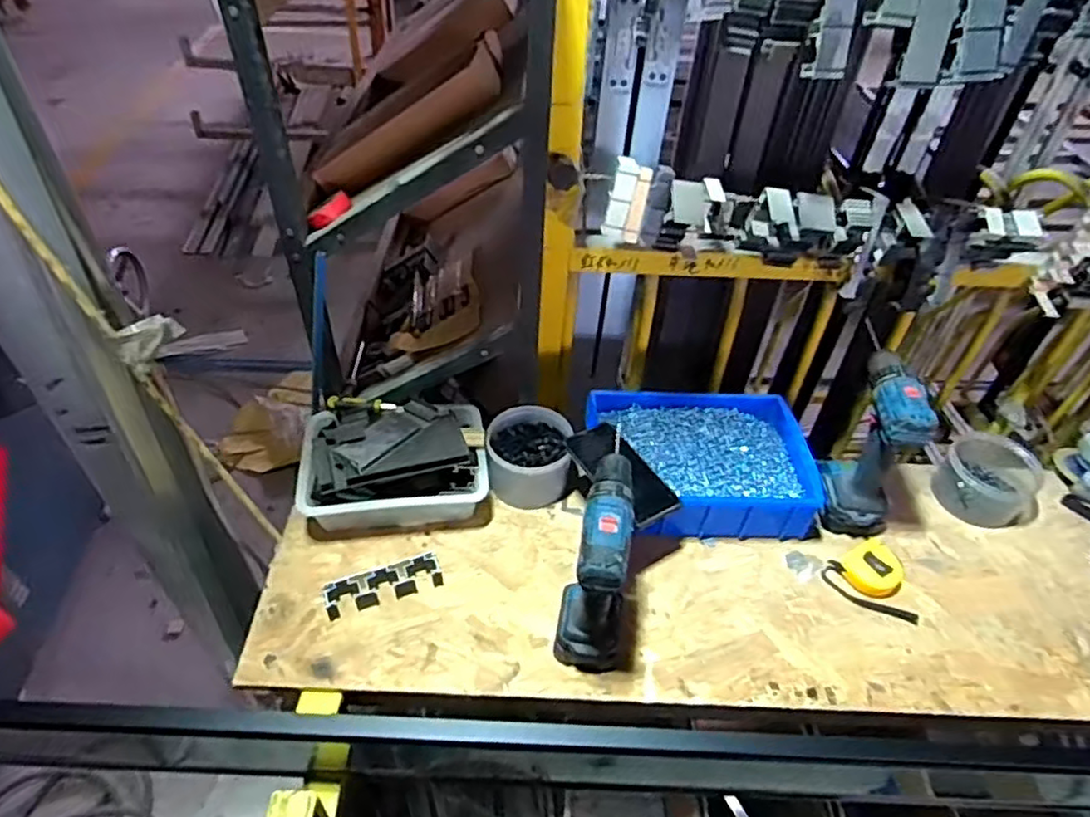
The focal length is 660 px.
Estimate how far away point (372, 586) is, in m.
0.786
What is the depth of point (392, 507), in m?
0.845
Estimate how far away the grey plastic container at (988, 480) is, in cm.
93.8
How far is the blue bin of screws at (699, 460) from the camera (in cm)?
93.1
